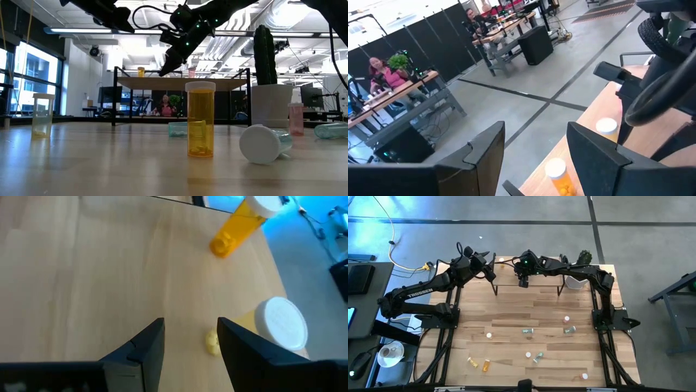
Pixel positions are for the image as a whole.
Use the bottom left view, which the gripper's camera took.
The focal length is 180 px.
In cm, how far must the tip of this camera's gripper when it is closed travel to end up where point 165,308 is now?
3.1

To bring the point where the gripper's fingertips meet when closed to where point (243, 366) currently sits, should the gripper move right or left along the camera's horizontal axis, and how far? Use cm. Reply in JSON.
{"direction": "right", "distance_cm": 1.8}

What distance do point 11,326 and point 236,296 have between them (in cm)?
26.5

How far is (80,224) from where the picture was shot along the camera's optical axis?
13.4 cm

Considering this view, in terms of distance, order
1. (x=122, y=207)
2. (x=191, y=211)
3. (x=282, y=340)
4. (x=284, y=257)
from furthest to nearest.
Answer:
(x=284, y=257) → (x=191, y=211) → (x=122, y=207) → (x=282, y=340)

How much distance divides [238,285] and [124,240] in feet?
0.356

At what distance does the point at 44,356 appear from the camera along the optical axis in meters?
0.214

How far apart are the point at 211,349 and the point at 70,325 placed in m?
0.096

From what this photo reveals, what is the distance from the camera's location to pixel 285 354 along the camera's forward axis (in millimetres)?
63

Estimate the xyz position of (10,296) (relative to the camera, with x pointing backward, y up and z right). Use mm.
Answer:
(-225, -2, -216)

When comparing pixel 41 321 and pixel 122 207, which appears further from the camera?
pixel 41 321

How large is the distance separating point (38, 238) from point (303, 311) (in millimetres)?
2011

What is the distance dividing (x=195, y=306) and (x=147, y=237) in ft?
0.235

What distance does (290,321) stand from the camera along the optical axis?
0.084 meters

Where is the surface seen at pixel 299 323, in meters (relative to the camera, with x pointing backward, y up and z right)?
(-0.086, -0.014, 0.059)

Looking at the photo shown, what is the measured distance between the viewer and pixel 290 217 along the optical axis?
7.551 ft

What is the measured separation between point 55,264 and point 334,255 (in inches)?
119.12

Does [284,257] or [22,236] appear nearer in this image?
[22,236]

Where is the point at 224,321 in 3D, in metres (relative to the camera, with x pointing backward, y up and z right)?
(-0.100, -0.015, 0.026)

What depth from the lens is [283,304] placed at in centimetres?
8.7

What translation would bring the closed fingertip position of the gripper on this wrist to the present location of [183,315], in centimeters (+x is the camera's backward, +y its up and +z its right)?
(-2.6, 0.3, -0.6)

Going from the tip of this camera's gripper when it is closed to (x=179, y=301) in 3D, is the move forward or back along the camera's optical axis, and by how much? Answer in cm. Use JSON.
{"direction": "forward", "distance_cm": 2.9}

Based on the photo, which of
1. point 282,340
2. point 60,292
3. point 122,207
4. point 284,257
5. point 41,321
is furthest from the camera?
point 284,257

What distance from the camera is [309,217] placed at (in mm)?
2468

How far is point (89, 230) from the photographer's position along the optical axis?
13.5 cm

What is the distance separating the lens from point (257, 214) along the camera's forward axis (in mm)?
124

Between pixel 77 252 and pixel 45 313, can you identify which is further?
pixel 45 313
